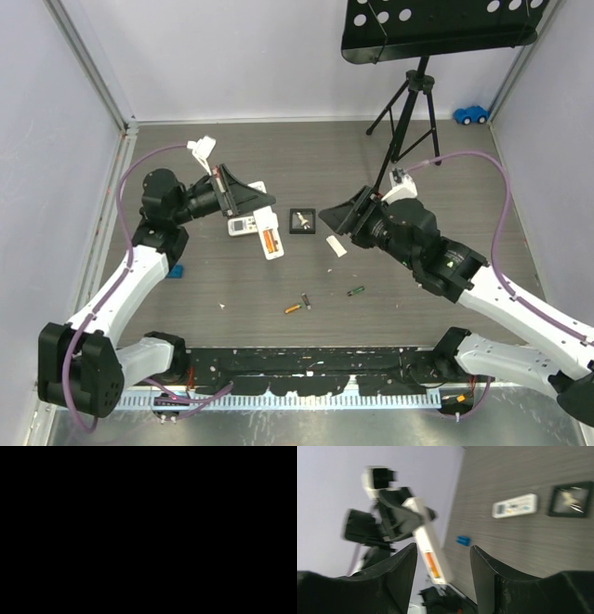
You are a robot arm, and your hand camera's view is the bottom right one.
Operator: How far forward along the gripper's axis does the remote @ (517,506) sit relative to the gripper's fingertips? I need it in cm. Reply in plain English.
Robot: Moving straight along its axis, the tool tip reaches the level of the remote @ (517,506) after 22.9 cm.
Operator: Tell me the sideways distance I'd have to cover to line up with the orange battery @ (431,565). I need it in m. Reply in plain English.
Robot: Compared with the fingertips, the orange battery @ (431,565) sits off to the side by 0.021 m left.
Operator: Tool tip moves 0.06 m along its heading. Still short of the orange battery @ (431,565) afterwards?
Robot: no
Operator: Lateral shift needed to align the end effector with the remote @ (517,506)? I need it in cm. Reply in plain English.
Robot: Compared with the fingertips, the remote @ (517,506) sits off to the side by 19.4 cm right.
